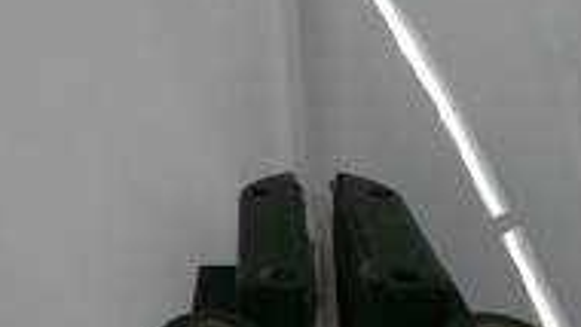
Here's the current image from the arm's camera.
Find the depth of the spot at pixel <380, 145>. (Unit: centimetres)
11.9
How far back from the lens is the spot at pixel <377, 114> (centimetres)?
12.6
How much distance separates the camera from the spot at pixel <285, 120> (centimetres)?
12.8
How far is the spot at pixel <414, 187> located from the spot at pixel <380, 145> (centimetres)?
1.0
How far does the camera sit from the spot at pixel <414, 187> (centimetres)?
11.5
Tell me how far into the scene the spot at pixel <411, 41> sits, measured from the camera. (Unit: centimetres)
13.8
